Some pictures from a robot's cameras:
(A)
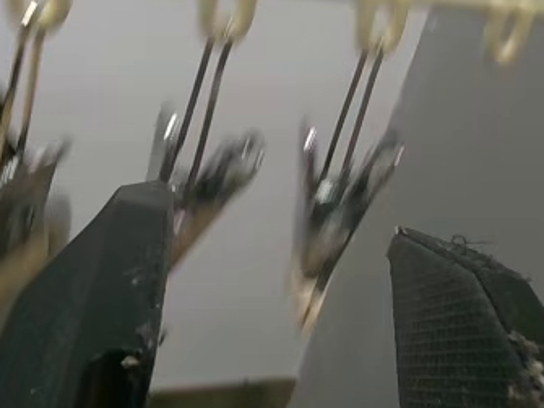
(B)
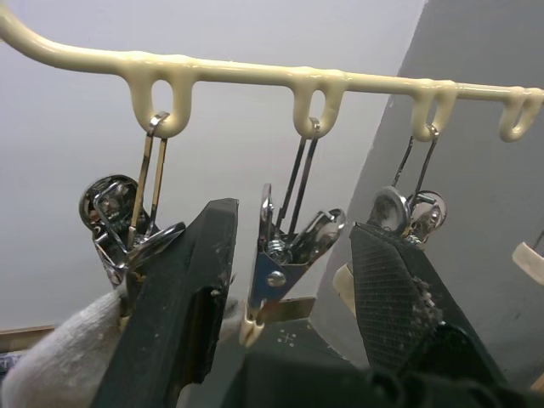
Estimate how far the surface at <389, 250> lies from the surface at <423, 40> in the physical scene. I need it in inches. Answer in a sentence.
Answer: The 3D distance between the surface at <423, 40> and the surface at <389, 250> comes to 34.9 inches.
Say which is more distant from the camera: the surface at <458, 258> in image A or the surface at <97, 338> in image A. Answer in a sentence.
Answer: Given the surface at <458, 258> in image A and the surface at <97, 338> in image A, the farther one from the lens is the surface at <458, 258> in image A.
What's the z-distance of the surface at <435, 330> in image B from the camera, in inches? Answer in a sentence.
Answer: The distance from the camera to the surface at <435, 330> in image B comes out to 2.4 inches.
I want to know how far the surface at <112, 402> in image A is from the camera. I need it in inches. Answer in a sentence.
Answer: As far as I can tell, the surface at <112, 402> in image A is 2.5 inches from the camera.
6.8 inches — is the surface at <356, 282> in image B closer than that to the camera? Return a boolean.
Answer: true
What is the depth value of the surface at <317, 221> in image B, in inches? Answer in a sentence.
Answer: The estimated depth of the surface at <317, 221> in image B from the camera is 4.6 inches.
